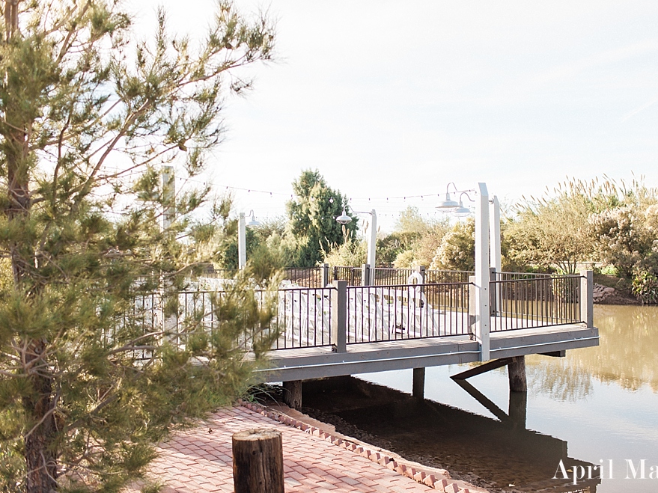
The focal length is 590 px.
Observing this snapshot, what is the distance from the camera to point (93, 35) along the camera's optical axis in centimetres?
331

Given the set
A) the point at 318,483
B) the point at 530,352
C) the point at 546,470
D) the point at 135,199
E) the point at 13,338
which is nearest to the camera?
the point at 13,338

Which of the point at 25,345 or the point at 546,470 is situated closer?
the point at 25,345

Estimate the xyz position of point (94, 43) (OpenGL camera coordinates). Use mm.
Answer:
(-1338, 1163, -3390)

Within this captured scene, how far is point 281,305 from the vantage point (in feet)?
31.1

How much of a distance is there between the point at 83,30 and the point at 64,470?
2442 mm

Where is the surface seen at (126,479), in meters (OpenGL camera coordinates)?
(-1.00, -1.15, -2.94)

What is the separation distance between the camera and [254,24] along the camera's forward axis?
3.43 meters

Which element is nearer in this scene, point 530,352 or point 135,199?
point 135,199

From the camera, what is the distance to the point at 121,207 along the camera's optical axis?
3.23 m

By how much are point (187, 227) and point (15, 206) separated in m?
0.86

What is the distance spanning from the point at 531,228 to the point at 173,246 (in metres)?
22.6

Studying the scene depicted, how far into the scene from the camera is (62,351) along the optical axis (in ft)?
8.82

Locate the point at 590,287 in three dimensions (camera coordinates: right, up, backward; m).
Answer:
(4.07, -0.64, -9.05)

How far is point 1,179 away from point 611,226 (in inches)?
943

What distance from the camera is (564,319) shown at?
32.8 ft

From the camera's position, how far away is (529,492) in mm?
5818

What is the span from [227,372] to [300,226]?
22.6 meters

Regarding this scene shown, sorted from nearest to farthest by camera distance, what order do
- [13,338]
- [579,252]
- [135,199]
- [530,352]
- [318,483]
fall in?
1. [13,338]
2. [135,199]
3. [318,483]
4. [530,352]
5. [579,252]

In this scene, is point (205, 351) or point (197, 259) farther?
point (197, 259)

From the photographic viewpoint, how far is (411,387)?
34.7 feet

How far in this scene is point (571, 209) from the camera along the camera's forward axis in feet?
78.7

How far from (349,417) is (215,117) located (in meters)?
6.11
